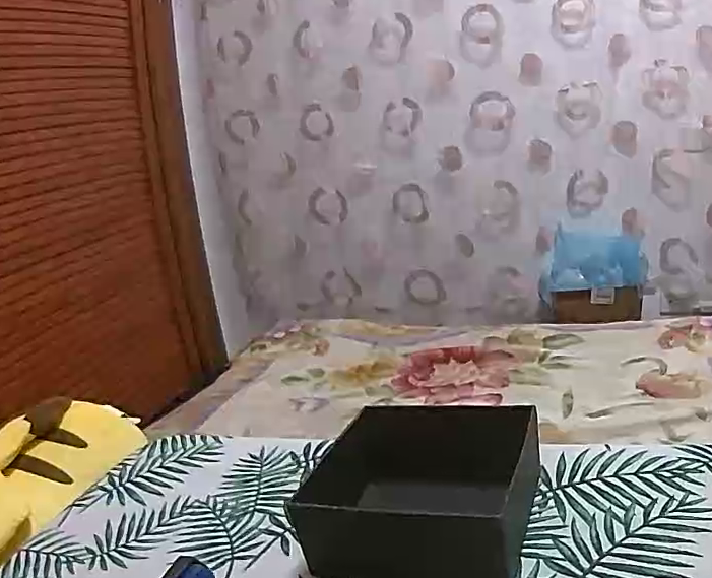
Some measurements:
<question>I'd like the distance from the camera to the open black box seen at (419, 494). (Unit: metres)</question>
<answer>Around 0.4 metres.</answer>
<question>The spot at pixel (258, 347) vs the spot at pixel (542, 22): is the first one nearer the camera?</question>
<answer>Yes.</answer>
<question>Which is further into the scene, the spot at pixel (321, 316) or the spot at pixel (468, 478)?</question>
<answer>The spot at pixel (321, 316).</answer>
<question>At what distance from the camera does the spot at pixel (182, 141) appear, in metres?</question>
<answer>Around 2.3 metres.</answer>
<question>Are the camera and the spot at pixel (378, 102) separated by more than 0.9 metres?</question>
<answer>Yes.</answer>
